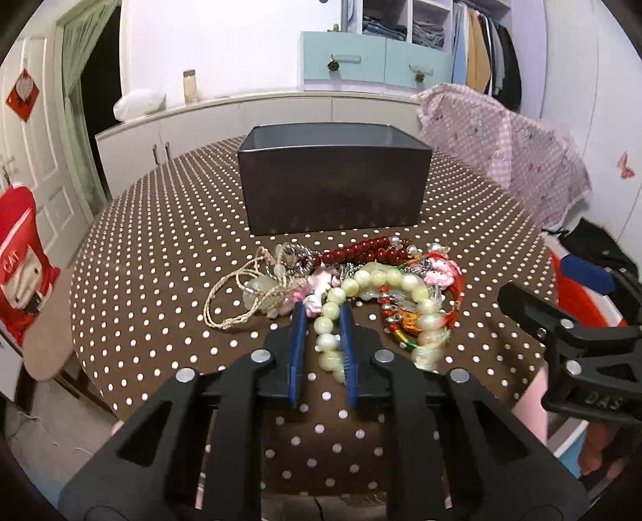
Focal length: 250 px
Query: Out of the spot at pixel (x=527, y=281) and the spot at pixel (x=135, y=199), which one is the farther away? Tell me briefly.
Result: Farther: the spot at pixel (x=135, y=199)
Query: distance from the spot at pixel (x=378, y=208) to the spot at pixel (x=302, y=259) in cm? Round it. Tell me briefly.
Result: That's roughly 8cm.
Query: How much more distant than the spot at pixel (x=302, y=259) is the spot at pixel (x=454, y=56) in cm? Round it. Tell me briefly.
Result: By about 67cm.
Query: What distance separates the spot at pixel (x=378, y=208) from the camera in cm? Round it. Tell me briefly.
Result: Estimated at 19cm.
